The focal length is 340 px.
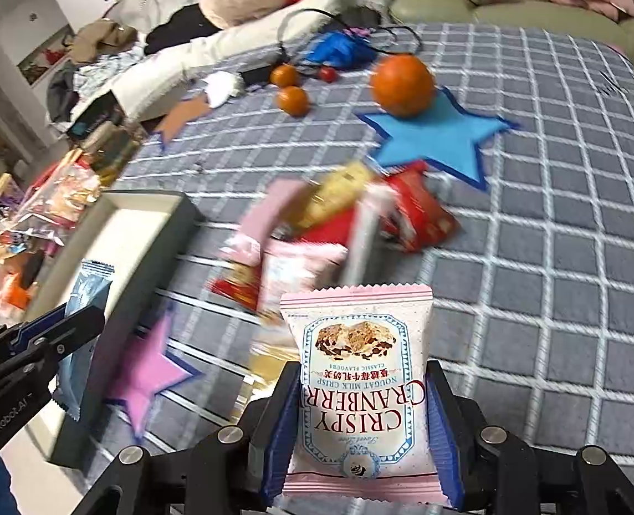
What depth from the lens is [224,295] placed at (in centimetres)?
24.2

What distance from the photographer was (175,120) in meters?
0.522

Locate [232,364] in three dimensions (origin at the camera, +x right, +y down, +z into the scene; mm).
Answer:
(-62, 75, 231)

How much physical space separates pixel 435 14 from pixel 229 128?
74.1 cm

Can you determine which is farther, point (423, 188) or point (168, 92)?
point (168, 92)

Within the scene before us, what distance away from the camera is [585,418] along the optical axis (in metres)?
0.133

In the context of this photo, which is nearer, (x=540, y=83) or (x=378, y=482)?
(x=378, y=482)

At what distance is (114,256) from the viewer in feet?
1.166

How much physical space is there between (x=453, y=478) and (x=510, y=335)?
147 mm

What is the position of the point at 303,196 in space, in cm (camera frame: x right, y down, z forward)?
(-1.1, -4.8, 26.9)

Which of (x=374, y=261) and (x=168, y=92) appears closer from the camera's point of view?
(x=374, y=261)

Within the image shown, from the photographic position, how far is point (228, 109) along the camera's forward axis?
0.472 metres

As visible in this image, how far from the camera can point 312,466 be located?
9.3 centimetres

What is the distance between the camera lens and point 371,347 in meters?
0.109

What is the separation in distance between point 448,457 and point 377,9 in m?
1.133

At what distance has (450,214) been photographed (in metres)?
0.241

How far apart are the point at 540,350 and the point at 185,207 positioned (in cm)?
31.8

